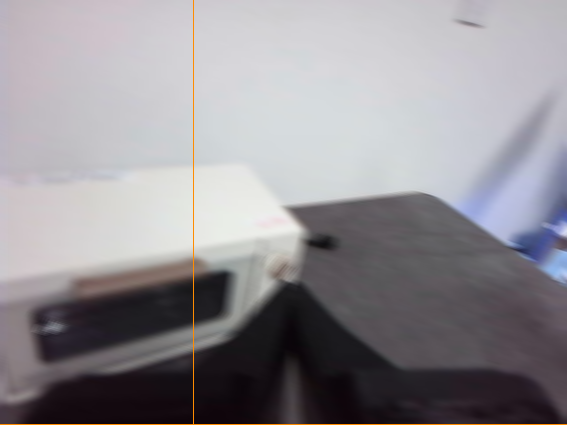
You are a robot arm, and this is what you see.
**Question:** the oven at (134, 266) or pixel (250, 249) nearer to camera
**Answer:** the oven at (134, 266)

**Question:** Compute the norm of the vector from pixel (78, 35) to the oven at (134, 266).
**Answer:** 40.5 cm

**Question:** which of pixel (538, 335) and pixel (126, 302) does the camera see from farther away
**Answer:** pixel (538, 335)

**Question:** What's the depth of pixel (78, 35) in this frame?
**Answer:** 61.4 cm

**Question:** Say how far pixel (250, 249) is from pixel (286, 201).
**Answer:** 50.5 cm

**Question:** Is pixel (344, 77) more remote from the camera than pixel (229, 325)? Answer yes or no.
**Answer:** yes

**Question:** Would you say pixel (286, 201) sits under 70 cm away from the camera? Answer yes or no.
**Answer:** no

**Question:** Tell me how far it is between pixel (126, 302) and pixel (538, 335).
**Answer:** 72.7 cm

